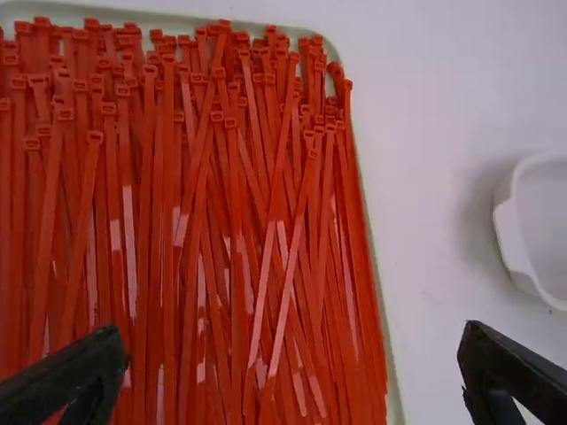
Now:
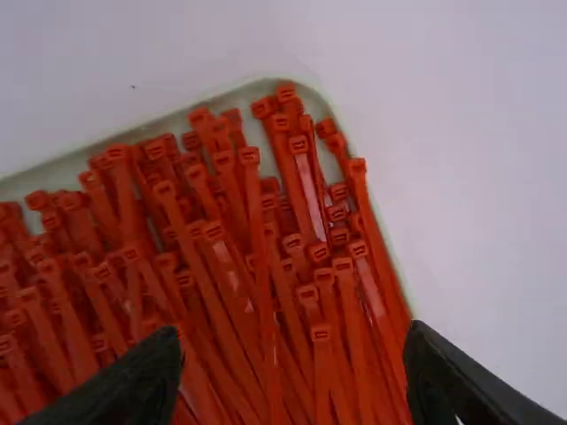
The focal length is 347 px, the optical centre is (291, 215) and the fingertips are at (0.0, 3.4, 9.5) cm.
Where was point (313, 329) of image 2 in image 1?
[309, 151]
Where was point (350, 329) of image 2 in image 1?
[327, 161]
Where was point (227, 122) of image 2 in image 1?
[286, 38]
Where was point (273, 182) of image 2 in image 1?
[300, 80]
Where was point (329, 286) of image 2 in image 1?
[321, 135]
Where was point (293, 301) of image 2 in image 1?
[300, 137]
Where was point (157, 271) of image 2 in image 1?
[227, 91]
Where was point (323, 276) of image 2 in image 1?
[319, 131]
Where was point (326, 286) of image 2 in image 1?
[319, 135]
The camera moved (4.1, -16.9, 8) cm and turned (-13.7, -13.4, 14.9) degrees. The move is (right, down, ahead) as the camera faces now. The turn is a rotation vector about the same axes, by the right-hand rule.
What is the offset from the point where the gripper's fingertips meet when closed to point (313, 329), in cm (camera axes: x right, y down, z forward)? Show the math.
In image 1: (309, 151)
Lens distortion: small
With the camera's turn undone = (309, 151) rotated by (13.7, 13.4, -14.9) degrees = (366, 42)
Parallax in y = 42 − 329 = -287 px
Pixels from centre = 42 − 215 = -173 px
Depth = (focal length × move down − pixels from centre × move ahead) ÷ parallax = (347 × (-16.9) − (-173) × 8) ÷ (-287) = (-5864.3 − (-1384)) ÷ (-287) = -4480.3 ÷ (-287) = 15.6 cm
Right of the camera = (x − centre x) × depth ÷ focal length = (313 − 291) × 15.6 ÷ 347 = 1.0 cm
Down from the camera = (y − centre y) × depth ÷ focal length = (329 − 215) × 15.6 ÷ 347 = 5.1 cm
Offset = (right, down, depth) − fingertips = (1.0, 5.1, 15.6) − (0.0, 3.4, 9.5) = (1.0, 1.7, 6.1) cm
Between the fingers? no
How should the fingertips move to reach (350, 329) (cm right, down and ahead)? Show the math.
In image 1: (327, 161)
Lens distortion: small
With the camera's turn undone = (327, 161) rotated by (13.7, 13.4, -14.9) degrees = (389, 46)
Parallax in y = 46 − 329 = -283 px
Pixels from centre = 46 − 215 = -169 px
Depth = (focal length × move down − pixels from centre × move ahead) ÷ parallax = (347 × (-16.9) − (-169) × 8) ÷ (-283) = (-5864.3 − (-1352)) ÷ (-283) = -4512.3 ÷ (-283) = 15.9 cm
Right of the camera = (x − centre x) × depth ÷ focal length = (350 − 291) × 15.9 ÷ 347 = 2.7 cm
Down from the camera = (y − centre y) × depth ÷ focal length = (329 − 215) × 15.9 ÷ 347 = 5.2 cm
Offset = (right, down, depth) − fingertips = (2.7, 5.2, 15.9) − (0.0, 3.4, 9.5) = (2.7, 1.8, 6.4) cm
Between the fingers? no
